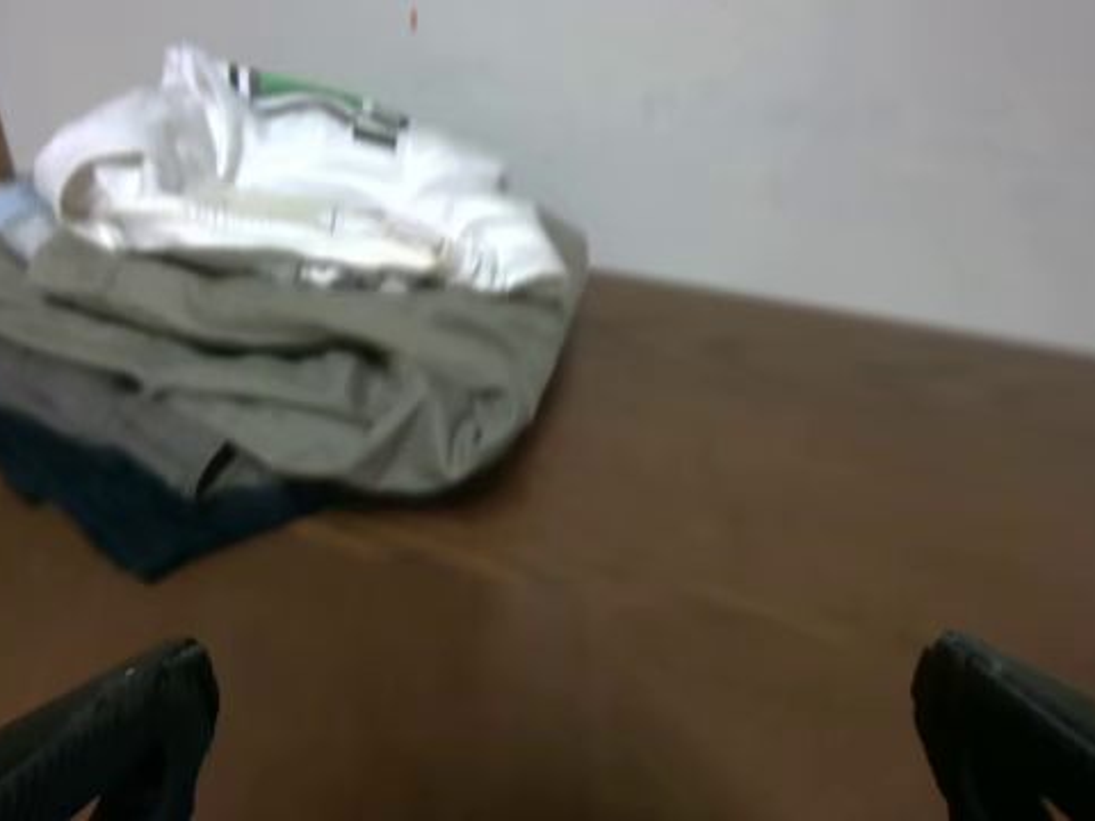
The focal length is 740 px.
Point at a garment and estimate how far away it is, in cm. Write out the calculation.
Pixel: (195, 169)
Edges: (58, 134), (531, 208)
Apparent size = sqrt((531 - 58)^2 + (208 - 134)^2) = 479 px
Actual size: about 21.7 cm
Distance from the camera = focal length * actual size / apparent size = 740 * 21.7 / 479 = 33.5 cm
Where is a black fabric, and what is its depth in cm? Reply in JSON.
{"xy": [156, 527], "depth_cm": 30.3}
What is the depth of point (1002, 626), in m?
0.34
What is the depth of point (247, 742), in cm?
24.7
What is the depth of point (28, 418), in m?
0.33
